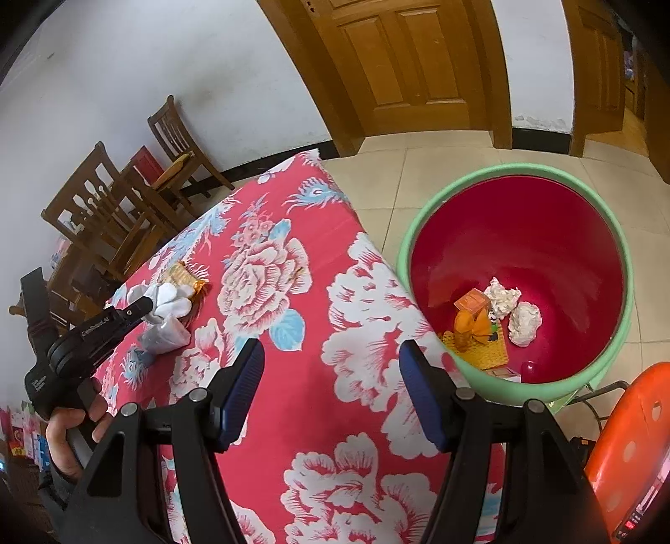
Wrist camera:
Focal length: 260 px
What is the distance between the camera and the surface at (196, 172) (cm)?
181.7
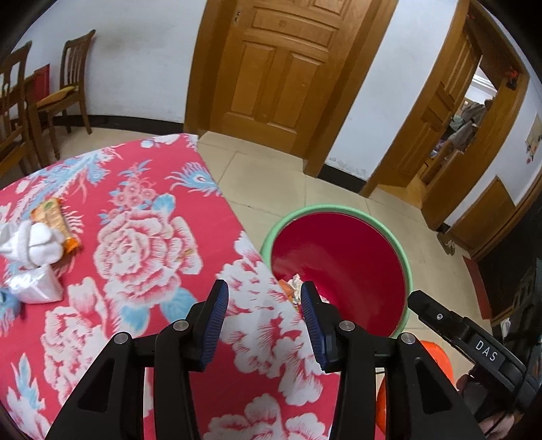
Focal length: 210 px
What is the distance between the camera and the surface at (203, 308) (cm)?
8.8
